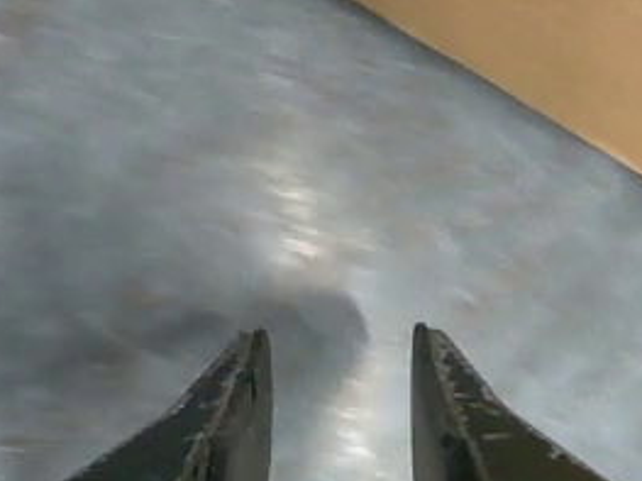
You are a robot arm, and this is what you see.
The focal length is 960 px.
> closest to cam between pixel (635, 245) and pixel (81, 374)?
Pixel (81, 374).
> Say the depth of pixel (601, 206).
17.8 centimetres.
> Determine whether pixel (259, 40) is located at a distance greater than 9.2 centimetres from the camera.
Yes.
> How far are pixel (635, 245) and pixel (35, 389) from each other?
11.1 centimetres.
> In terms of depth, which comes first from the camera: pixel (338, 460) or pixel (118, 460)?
Pixel (118, 460).
